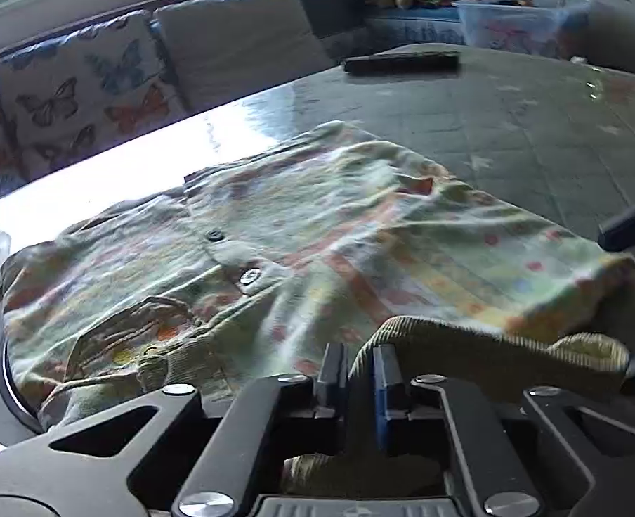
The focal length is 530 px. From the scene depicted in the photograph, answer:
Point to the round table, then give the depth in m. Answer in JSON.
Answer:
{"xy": [567, 129], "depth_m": 0.421}

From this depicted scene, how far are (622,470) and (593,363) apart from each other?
115 mm

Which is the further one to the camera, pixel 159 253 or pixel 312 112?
pixel 312 112

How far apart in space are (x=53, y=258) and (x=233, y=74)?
1.610 metres

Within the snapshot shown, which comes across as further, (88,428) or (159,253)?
(159,253)

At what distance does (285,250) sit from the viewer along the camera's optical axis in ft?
1.094

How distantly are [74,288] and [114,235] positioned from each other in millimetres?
68

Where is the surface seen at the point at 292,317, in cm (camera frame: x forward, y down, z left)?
(24.1, 2.7, 1.2)

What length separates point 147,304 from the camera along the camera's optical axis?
293 mm

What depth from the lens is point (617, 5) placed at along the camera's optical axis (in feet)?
4.537

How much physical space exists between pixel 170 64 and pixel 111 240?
5.215ft

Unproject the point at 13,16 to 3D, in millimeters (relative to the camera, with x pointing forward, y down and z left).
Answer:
(1981, -1109, 1474)

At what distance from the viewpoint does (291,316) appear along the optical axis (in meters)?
0.243

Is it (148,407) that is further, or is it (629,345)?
(629,345)

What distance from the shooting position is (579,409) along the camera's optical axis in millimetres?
88

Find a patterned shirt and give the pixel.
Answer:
(300, 256)

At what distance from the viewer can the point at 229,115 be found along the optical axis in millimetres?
617

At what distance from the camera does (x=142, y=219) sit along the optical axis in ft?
1.326

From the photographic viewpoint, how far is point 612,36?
145.6 centimetres
